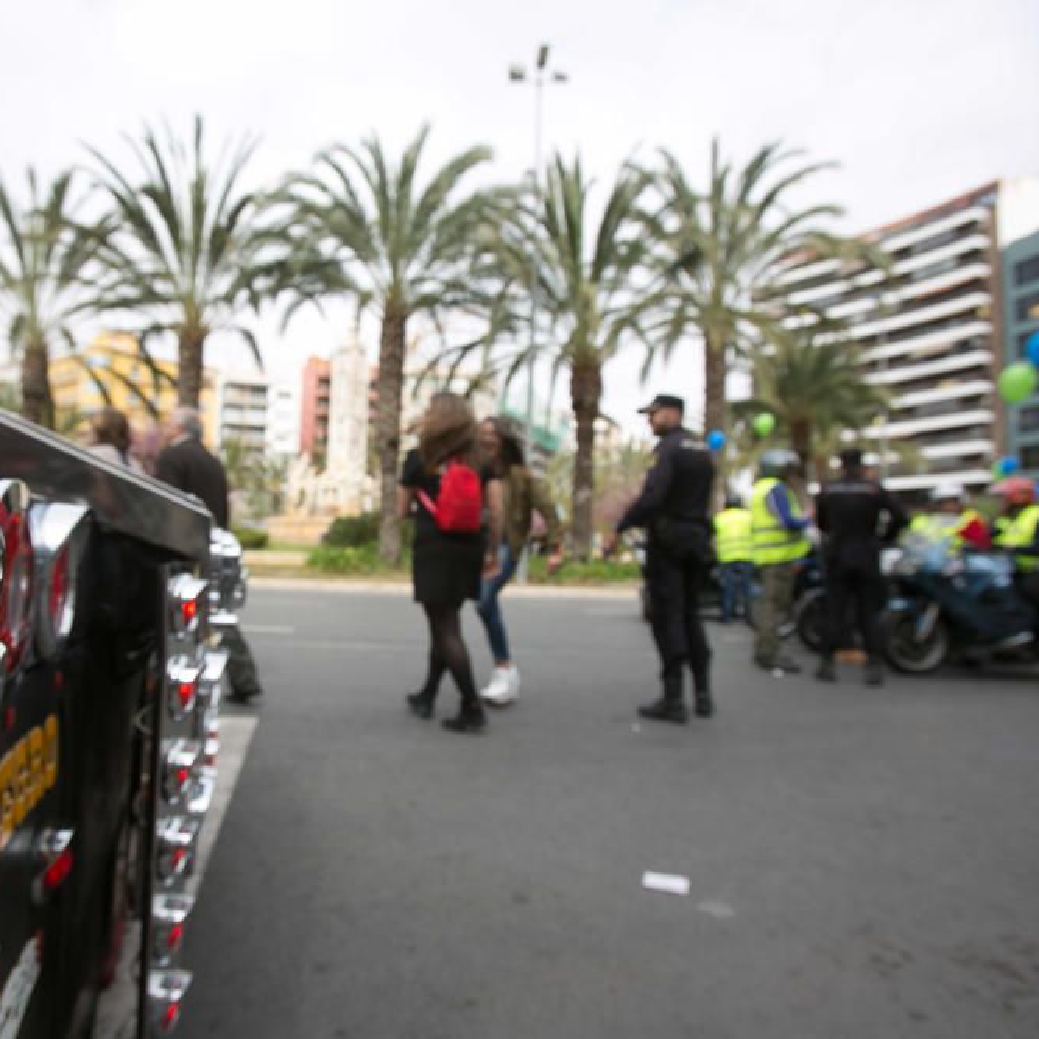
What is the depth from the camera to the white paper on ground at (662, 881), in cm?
268.6
